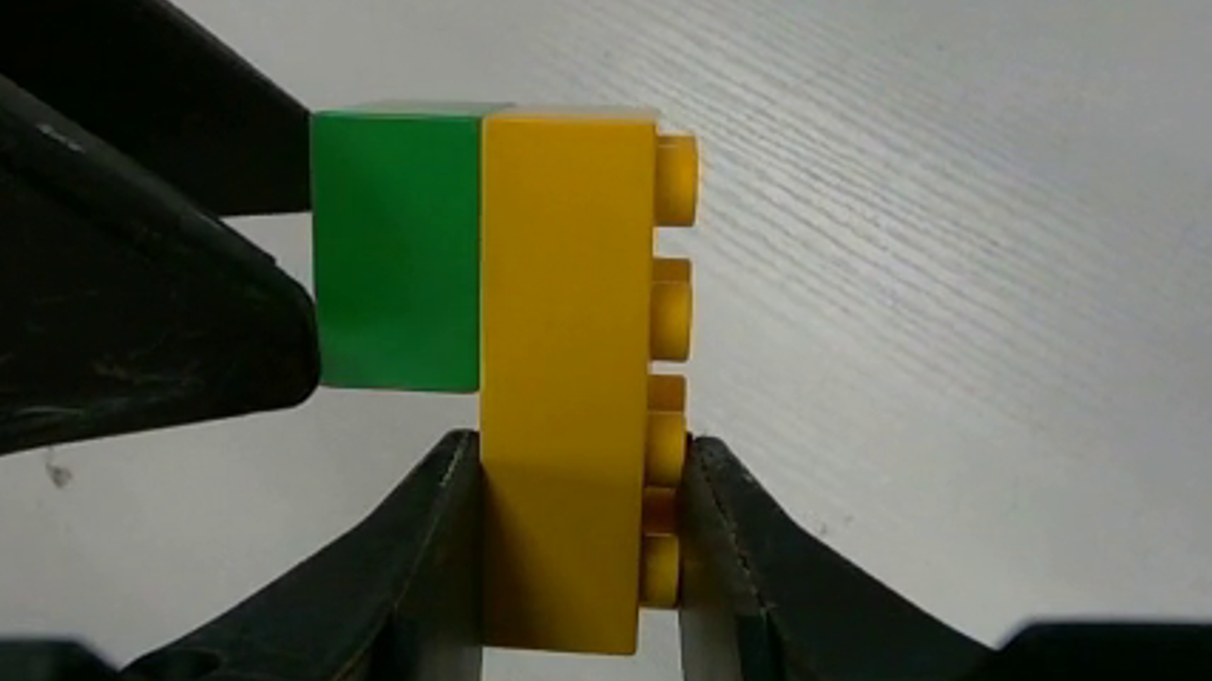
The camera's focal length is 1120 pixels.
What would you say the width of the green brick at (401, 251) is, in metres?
0.019 m or so.
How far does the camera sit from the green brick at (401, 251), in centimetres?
Estimated at 12.5 cm.
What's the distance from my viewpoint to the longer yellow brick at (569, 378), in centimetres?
That's 12.5 cm.
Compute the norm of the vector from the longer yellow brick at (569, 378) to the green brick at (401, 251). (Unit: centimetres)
Looks like 2.3 cm.
